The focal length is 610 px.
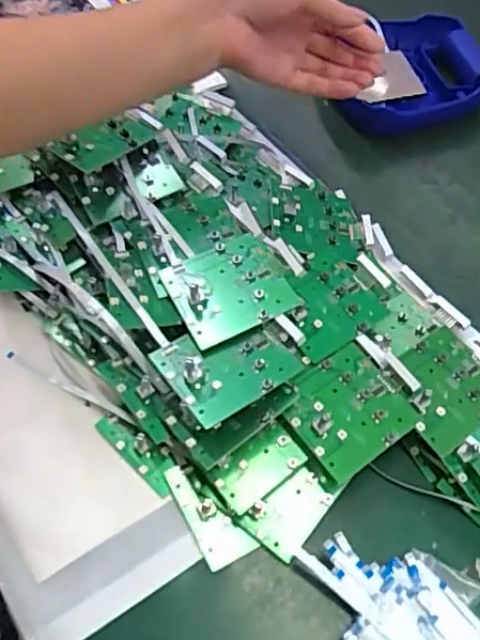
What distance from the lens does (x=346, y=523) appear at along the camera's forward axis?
40.0 cm

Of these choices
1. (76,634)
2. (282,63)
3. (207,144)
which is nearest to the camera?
(76,634)

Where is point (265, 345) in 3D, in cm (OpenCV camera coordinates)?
(1.8, 1.8, 42.6)

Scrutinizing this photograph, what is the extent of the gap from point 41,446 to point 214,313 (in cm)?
15.9

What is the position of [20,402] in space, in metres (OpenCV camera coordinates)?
(-0.166, 0.063, 0.461)

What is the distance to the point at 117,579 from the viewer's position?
1.281 feet

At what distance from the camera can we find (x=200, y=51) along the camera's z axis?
1.407 feet

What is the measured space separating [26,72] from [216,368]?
0.23 metres

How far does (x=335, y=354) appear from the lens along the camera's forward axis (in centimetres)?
44.5

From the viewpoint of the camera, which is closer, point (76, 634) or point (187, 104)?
point (76, 634)

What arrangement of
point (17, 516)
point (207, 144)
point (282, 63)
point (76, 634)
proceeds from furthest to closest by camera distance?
point (207, 144) → point (282, 63) → point (17, 516) → point (76, 634)

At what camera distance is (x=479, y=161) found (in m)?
0.66

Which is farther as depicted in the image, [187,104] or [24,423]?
[187,104]

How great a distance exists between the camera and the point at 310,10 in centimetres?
44.7

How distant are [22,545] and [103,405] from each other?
0.11 metres

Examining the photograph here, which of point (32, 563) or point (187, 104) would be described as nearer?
point (32, 563)

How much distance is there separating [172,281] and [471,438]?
24.2 cm

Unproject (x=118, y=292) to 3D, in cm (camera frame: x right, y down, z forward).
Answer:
(-8.9, -2.0, 44.7)

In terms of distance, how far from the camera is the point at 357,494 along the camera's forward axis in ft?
1.37

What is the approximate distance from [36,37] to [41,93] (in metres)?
0.04

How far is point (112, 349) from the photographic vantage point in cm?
45.5

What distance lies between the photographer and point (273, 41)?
1.517ft

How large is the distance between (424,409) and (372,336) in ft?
0.23
